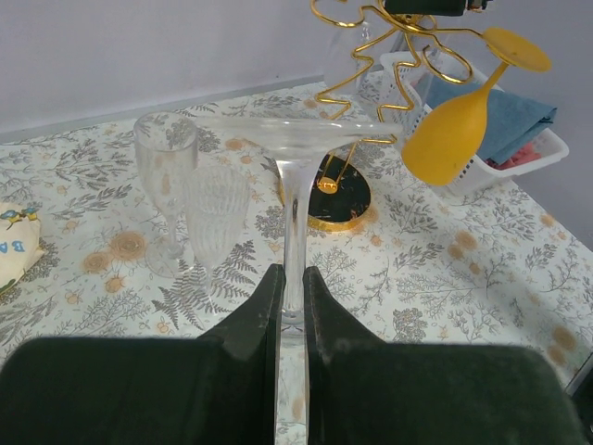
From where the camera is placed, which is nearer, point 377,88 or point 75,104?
point 75,104

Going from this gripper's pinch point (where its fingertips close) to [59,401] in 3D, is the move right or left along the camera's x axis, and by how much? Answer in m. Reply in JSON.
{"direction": "left", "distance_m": 0.017}

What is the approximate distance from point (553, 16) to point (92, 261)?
0.885m

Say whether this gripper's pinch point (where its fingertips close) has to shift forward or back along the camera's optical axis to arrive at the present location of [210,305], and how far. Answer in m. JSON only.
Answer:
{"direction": "forward", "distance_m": 0.297}

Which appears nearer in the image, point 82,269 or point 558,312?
point 82,269

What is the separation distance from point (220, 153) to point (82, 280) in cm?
28.7

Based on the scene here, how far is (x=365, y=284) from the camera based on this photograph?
519 millimetres

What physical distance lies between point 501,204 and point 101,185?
708mm

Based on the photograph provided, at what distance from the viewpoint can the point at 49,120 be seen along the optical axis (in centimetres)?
55.7

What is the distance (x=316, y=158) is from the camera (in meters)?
0.126

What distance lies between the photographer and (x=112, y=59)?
54.2cm

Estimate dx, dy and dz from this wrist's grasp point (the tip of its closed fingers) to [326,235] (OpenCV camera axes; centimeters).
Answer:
(4.7, -0.7, 40.5)

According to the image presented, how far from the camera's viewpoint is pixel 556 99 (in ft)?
2.323

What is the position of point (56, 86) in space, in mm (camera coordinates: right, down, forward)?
(-357, -208, 526)

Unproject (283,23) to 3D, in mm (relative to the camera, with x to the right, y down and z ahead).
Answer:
(-28, -384, 674)

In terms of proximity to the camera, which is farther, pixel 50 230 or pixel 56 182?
pixel 56 182

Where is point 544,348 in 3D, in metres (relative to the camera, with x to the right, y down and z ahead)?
(0.366, 0.180, 0.530)

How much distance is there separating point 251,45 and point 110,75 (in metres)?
0.256

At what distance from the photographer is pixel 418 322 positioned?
50.4 cm

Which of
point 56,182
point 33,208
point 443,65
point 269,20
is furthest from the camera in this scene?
point 443,65

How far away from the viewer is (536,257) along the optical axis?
641 mm

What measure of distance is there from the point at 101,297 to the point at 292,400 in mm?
251

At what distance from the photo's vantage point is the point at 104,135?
0.563m

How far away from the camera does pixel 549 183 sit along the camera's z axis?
76.4cm

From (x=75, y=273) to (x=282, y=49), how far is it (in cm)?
55.8

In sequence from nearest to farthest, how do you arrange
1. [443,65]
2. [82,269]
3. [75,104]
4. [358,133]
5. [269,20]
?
[358,133], [82,269], [75,104], [269,20], [443,65]

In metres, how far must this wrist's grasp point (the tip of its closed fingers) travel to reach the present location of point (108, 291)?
0.358
